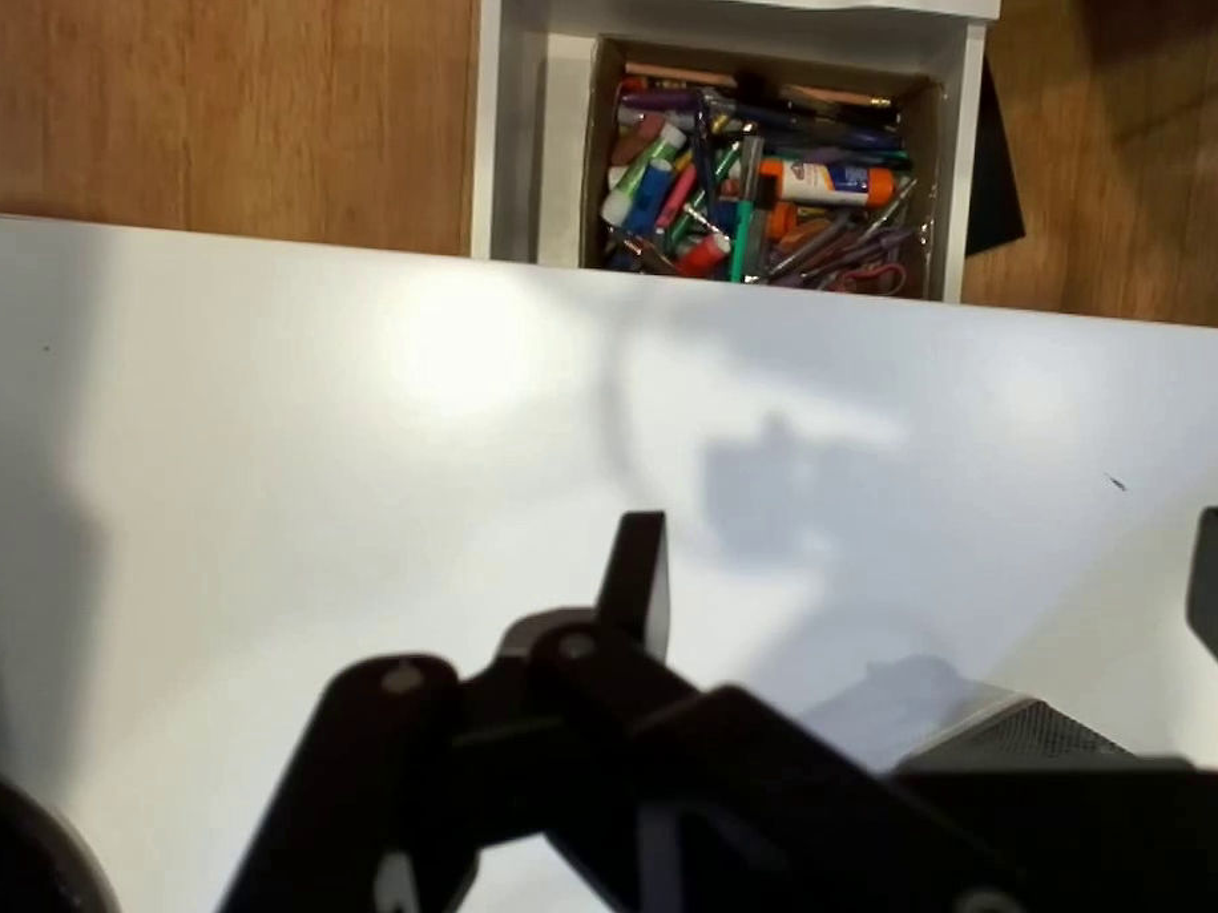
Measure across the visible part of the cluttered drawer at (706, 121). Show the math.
Real span ~ 31.9 cm
Opposite edges: (477, 100), (973, 146)
Apparent span = sqrt((973 - 477)**2 + (146 - 100)**2) = 498 px
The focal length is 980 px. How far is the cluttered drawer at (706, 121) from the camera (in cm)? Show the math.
Distance from the camera = focal length * real span / apparent span = 980 * 31.9 / 498 = 62.8 cm
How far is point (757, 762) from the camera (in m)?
0.088
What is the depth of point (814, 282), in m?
0.697
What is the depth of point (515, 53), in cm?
60.1
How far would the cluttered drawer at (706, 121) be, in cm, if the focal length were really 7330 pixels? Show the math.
Distance from the camera = focal length * real span / apparent span = 7330 * 31.9 / 498 = 469.5 cm
